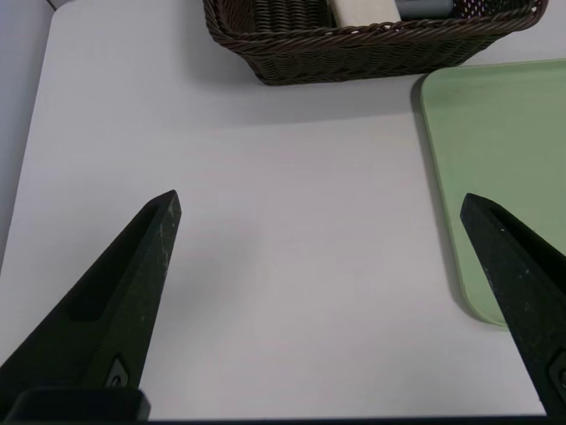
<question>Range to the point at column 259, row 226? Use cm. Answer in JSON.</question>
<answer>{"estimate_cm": 36.7}</answer>
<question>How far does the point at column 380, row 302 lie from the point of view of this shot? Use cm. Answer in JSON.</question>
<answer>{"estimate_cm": 33.4}</answer>
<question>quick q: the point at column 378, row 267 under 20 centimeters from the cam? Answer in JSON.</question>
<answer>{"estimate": false}</answer>
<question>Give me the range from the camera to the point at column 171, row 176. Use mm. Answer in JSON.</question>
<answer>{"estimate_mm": 393}</answer>
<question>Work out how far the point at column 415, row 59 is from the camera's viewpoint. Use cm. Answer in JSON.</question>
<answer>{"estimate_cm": 38.2}</answer>
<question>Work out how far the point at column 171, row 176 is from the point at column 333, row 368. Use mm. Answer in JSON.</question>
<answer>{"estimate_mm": 241}</answer>
